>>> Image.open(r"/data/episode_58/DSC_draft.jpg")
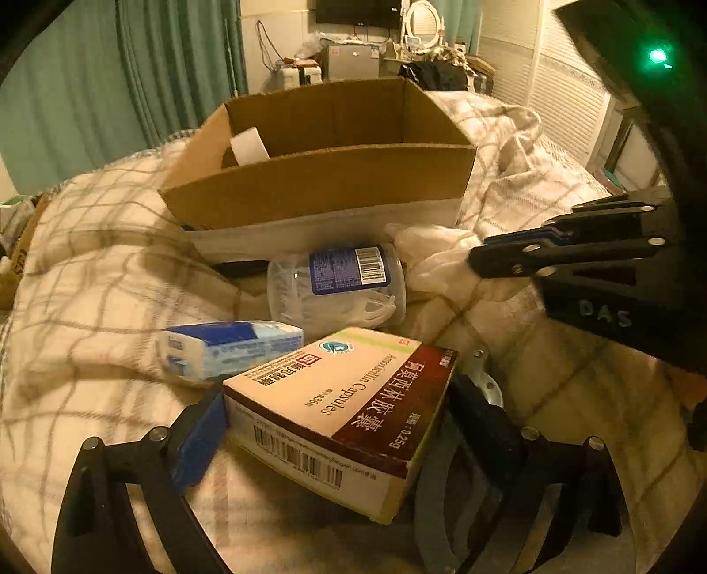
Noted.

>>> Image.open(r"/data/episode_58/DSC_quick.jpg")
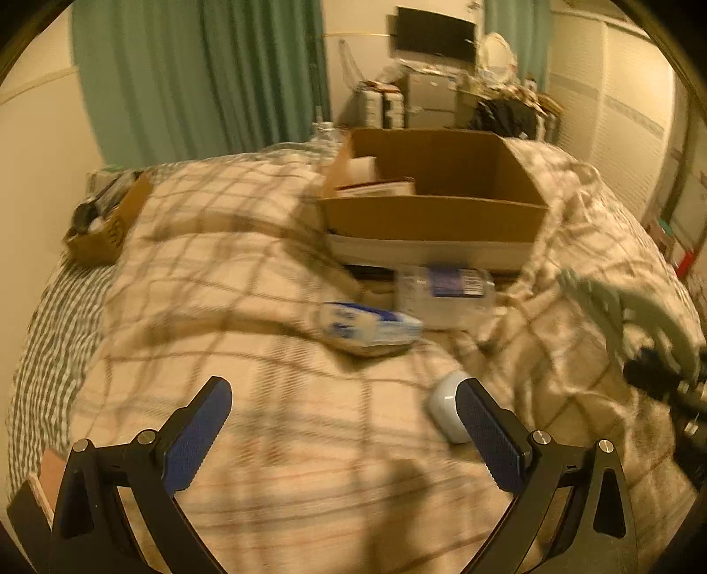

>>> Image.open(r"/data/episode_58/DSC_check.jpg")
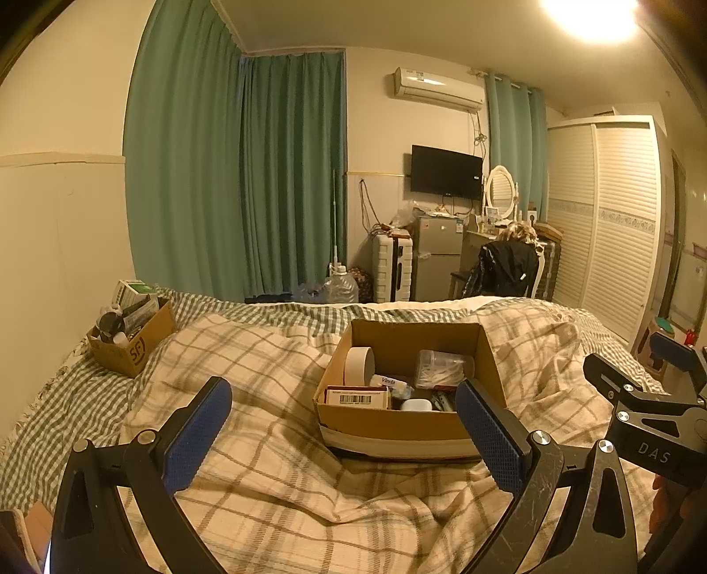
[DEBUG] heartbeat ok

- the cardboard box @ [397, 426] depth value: 26.4 cm
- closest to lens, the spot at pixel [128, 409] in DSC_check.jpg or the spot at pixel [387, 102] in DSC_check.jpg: the spot at pixel [128, 409] in DSC_check.jpg
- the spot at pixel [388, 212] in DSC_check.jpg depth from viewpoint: 228.3 cm
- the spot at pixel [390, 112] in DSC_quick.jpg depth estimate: 153.7 cm
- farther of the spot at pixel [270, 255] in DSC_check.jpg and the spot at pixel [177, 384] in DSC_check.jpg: the spot at pixel [270, 255] in DSC_check.jpg
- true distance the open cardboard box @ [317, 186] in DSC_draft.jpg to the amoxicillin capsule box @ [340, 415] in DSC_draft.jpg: 13.1 cm
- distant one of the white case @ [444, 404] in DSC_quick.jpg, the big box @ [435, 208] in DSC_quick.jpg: the big box
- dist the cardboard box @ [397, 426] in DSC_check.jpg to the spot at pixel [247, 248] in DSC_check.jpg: 230.9 cm
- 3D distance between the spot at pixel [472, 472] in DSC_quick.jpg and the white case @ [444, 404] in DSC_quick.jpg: 5.1 cm
